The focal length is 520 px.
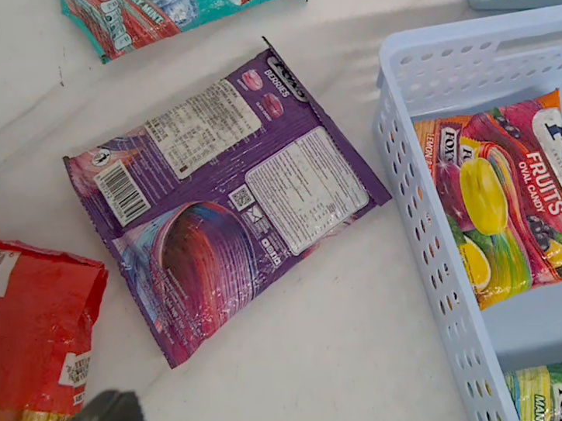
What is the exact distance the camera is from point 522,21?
1.020 feet

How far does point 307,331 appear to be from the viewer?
33.0 centimetres

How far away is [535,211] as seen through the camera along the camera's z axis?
32.1 centimetres

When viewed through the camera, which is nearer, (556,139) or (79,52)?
(556,139)

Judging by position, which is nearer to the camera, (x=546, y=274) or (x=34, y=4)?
(x=546, y=274)

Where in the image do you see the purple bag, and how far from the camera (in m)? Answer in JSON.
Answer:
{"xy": [223, 207], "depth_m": 0.325}

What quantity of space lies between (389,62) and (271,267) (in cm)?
13.3

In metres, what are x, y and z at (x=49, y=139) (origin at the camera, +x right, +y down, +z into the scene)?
(-0.141, -0.045, 0.359)

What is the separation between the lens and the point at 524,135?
1.112 ft

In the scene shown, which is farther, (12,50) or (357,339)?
(12,50)

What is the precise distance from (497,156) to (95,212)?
0.824ft

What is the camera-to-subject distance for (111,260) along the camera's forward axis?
0.339 metres

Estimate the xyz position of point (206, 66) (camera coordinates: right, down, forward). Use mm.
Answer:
(-51, -99, 381)

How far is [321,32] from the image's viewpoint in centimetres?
39.5

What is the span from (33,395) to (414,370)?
195 millimetres

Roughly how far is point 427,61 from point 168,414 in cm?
24.0

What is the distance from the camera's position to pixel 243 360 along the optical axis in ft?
1.065

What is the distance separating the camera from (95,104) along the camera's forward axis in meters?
0.368
